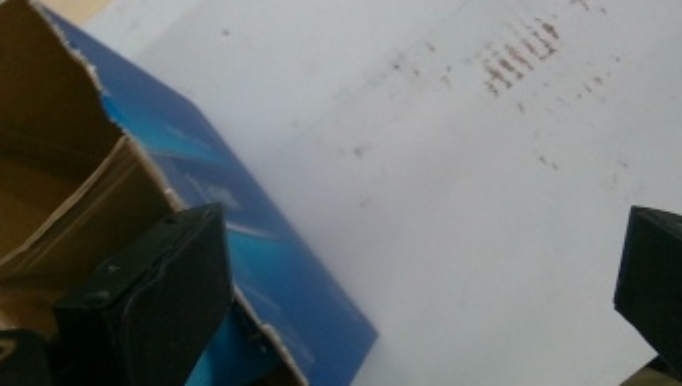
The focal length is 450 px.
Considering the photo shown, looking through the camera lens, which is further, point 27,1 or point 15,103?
point 15,103

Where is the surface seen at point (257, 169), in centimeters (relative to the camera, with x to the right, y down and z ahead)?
(-6.7, -1.9, 37.1)

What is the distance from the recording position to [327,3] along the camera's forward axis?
37.6 cm

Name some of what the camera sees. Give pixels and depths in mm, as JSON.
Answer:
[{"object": "box", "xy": [251, 245], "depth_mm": 245}]

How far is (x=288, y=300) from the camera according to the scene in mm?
232

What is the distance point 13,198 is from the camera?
0.904 feet

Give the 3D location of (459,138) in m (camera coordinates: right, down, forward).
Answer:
(0.093, -0.043, 0.345)

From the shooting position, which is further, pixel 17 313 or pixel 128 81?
pixel 128 81

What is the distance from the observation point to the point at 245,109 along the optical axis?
14.91 inches

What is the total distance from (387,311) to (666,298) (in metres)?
0.275

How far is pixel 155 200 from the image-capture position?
0.865ft

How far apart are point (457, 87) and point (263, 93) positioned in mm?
158

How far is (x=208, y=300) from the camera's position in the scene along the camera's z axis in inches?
3.54

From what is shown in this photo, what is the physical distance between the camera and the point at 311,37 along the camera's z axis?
1.231 feet

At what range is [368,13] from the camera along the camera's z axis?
0.368 m

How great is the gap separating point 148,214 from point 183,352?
20.9 centimetres

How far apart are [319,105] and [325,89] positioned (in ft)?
0.048

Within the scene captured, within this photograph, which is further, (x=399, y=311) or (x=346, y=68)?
(x=346, y=68)
